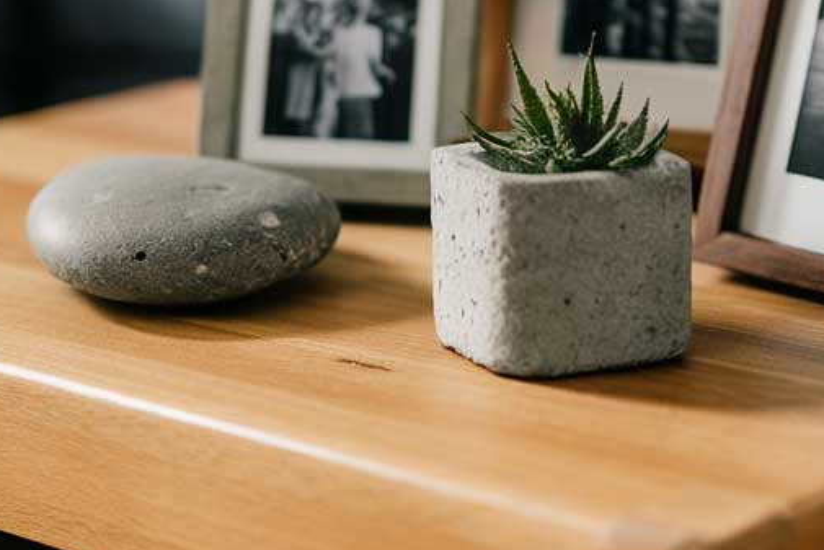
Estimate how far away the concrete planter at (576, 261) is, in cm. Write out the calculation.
Opposite edges: (432, 261), (691, 261)
Physical span ≈ 9.7 cm
Span in the image = 691 - 432 = 259 px
Focal length ≈ 2130 px
Distance = focal length * physical span / span in the image = 2130 * 9.7 / 259 = 79.8 cm
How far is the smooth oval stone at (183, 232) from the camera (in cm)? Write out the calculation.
Opposite edges: (26, 232), (339, 232)
Physical span ≈ 13.0 cm
Span in the image = 339 - 26 = 313 px
Distance = focal length * physical span / span in the image = 2130 * 13.0 / 313 = 88.5 cm
